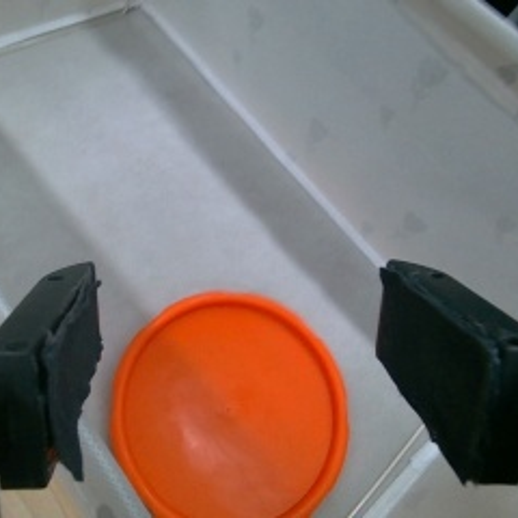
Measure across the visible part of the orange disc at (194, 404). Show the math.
Physical size ≈ 15.3 cm
Edges: (111, 404), (346, 404)
Apparent size = 346 - 111 = 235 px
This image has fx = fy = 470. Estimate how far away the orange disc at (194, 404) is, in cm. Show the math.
Distance = focal length * physical size / apparent size = 470 * 15.3 / 235 = 30.6 cm
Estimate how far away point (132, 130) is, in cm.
38.7
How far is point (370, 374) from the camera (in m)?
0.334
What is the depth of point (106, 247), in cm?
33.8
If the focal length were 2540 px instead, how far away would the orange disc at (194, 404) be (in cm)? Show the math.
Distance = focal length * physical size / apparent size = 2540 * 15.3 / 235 = 165.4 cm
